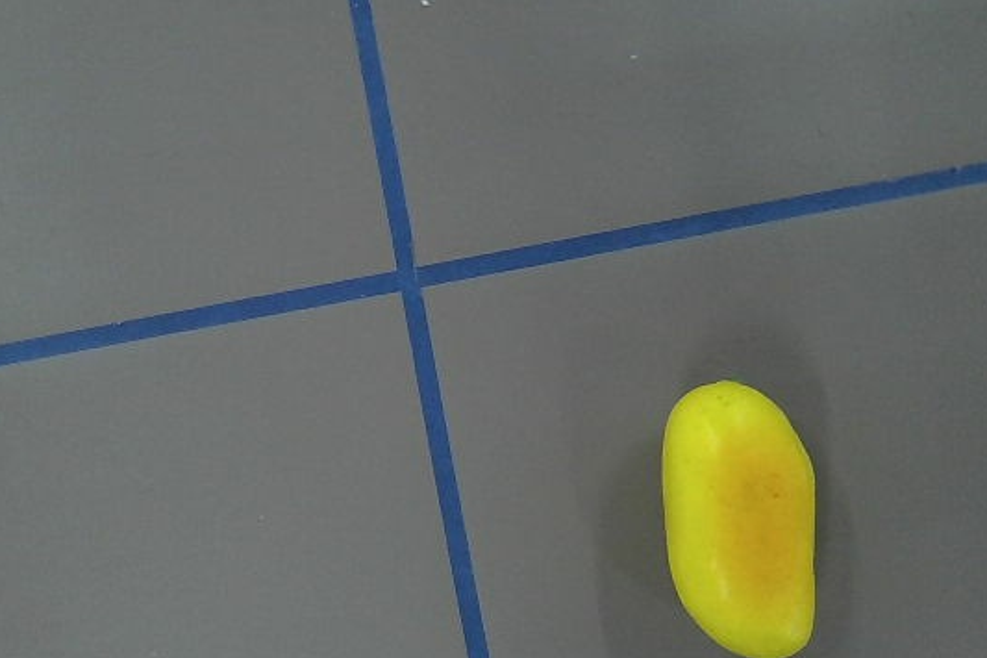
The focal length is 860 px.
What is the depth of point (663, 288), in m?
0.414
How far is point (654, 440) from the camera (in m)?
0.415
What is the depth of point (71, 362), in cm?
41.3
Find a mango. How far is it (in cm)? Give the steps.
Location: (737, 471)
Opposite edges: (738, 384), (738, 655)
Size in the image = 655 - 384 = 271 px
True size ≈ 12.1 cm
Distance from the camera = focal length · true size / size in the image = 860 · 12.1 / 271 = 38.4 cm
